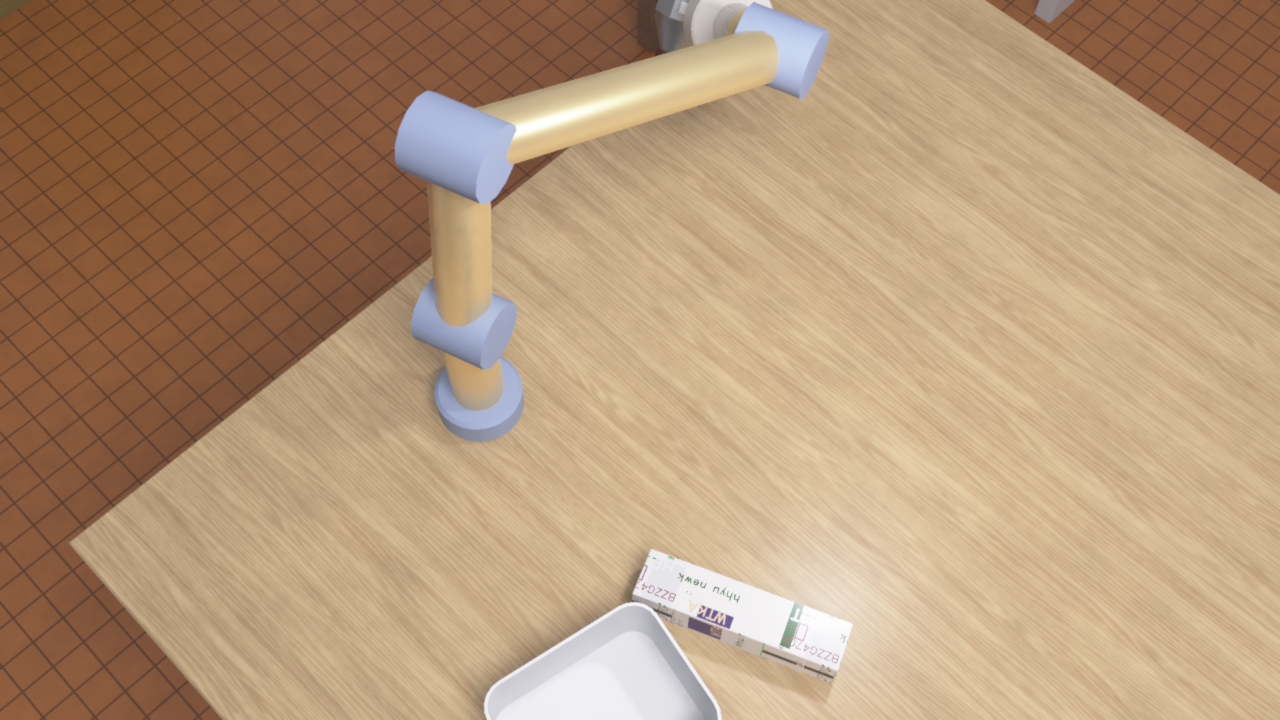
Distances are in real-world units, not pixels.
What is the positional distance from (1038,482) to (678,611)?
37.7 centimetres

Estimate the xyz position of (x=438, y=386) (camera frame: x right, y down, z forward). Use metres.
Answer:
(-0.193, 0.025, 1.302)

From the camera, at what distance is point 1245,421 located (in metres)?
1.332

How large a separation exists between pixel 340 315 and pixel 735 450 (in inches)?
49.16

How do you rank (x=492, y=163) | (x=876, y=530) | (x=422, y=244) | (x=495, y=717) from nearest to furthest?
(x=492, y=163) < (x=495, y=717) < (x=876, y=530) < (x=422, y=244)

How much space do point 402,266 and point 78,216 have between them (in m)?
0.608

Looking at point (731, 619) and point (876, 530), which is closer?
point (731, 619)

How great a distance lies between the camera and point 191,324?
237.2cm

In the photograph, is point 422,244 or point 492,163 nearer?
point 492,163

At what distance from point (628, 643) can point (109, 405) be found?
140.7 cm

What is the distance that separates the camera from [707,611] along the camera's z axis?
119.1 cm

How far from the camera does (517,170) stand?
2540mm

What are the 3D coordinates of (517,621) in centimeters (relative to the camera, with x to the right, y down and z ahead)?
(-11.1, 23.6, 122.6)

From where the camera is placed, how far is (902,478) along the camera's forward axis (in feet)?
4.260

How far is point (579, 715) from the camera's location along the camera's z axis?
46.56 inches

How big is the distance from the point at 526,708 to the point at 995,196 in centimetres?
73.3

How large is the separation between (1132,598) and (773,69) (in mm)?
581

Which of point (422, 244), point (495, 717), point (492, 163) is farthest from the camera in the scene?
point (422, 244)

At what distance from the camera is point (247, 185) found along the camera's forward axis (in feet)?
8.258

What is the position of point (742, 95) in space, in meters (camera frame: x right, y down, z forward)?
(0.115, -0.297, 1.524)

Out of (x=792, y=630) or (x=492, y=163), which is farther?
(x=792, y=630)

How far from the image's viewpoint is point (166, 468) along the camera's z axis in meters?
1.296

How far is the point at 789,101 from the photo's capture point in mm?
1520
